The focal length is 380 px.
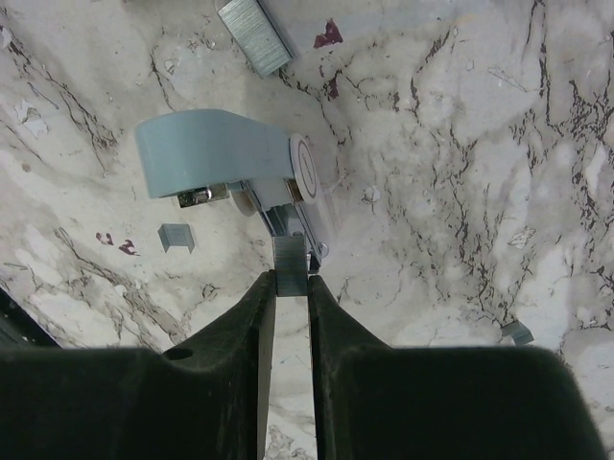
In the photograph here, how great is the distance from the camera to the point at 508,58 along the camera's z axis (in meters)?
0.120

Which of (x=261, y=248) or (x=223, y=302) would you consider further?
(x=223, y=302)

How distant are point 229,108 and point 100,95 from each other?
0.162ft

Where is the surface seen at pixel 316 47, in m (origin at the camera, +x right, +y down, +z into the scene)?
(0.002, -0.061, 0.123)

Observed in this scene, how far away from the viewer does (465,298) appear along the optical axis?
188 millimetres

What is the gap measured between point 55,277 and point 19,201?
1.96 inches

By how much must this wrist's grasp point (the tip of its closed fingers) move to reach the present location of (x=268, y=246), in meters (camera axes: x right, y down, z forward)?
(-0.014, -0.013, 0.029)

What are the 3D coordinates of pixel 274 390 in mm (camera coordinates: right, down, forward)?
(-24, 108, 257)

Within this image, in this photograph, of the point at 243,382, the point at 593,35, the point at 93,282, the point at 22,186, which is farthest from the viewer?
the point at 93,282

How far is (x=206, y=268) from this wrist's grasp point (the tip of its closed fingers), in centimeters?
6.2

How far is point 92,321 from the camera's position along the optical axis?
0.227 meters

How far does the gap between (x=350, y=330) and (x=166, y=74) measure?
10.9cm

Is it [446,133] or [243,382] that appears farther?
[446,133]

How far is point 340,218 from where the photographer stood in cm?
16.5

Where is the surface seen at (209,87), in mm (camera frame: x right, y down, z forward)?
(-36, -52, 134)

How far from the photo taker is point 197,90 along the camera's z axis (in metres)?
0.135

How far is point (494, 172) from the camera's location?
145 millimetres

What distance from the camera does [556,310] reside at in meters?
0.187

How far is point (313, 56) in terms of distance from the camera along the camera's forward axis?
0.410 ft

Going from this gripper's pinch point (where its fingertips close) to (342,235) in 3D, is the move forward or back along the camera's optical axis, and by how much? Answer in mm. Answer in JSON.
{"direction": "forward", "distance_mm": 21}

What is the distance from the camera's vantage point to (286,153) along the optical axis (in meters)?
0.120

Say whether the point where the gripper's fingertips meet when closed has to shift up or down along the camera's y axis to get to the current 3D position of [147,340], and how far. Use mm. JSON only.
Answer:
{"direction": "down", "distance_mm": 48}

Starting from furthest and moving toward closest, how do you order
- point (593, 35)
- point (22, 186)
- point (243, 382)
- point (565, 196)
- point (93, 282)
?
point (93, 282) → point (22, 186) → point (565, 196) → point (593, 35) → point (243, 382)

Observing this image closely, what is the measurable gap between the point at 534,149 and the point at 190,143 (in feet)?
0.410

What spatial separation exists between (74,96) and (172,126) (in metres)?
0.098

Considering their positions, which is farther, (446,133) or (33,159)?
(33,159)

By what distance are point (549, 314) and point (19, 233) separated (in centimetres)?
27.1
